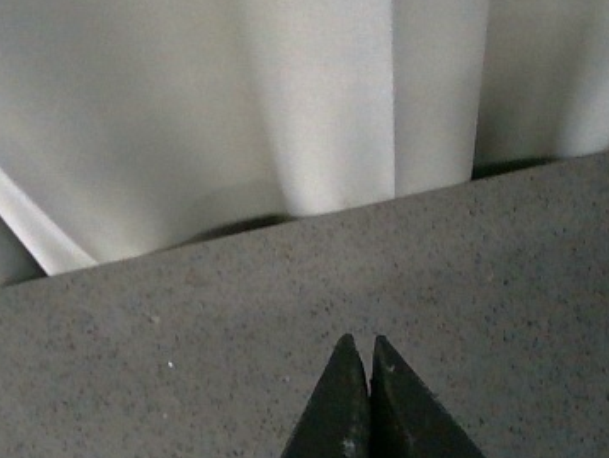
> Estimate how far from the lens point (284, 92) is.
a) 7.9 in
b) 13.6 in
b) 13.6 in
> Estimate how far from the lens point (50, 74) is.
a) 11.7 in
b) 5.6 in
a) 11.7 in
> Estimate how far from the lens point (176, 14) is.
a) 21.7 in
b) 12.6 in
b) 12.6 in
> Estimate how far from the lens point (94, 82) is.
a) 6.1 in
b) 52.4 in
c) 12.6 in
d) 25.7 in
c) 12.6 in
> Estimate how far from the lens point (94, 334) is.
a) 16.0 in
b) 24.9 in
a) 16.0 in
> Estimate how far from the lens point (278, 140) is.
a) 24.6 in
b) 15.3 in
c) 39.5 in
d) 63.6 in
b) 15.3 in
